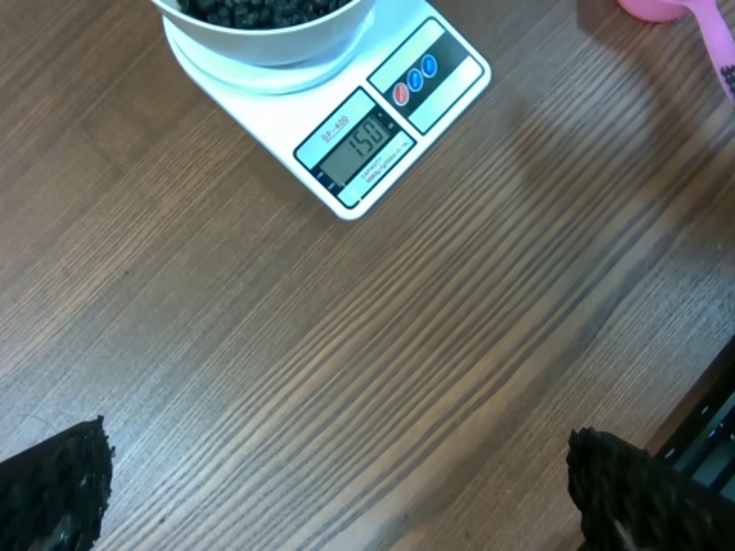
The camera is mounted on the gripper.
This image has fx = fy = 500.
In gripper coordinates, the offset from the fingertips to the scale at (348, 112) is 0.3cm left, 2.5cm up and 27.6cm forward.
